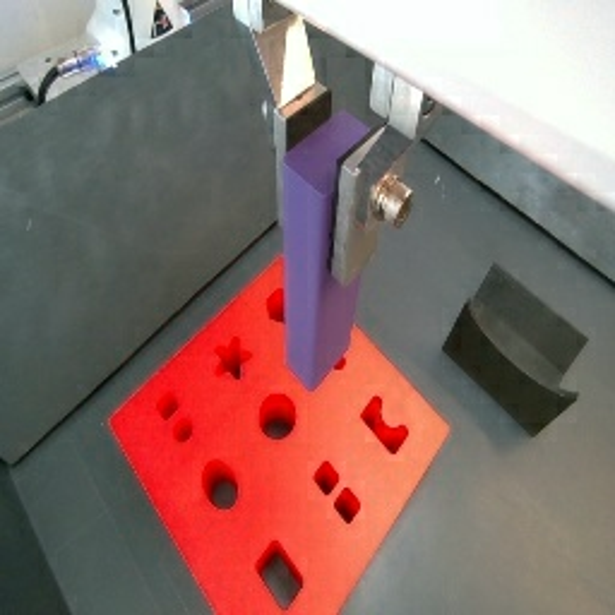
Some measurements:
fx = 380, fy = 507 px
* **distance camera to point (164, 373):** 37.0 cm
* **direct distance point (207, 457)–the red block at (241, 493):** 3.9 cm
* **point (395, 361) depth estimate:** 44.4 cm
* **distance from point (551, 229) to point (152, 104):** 54.9 cm
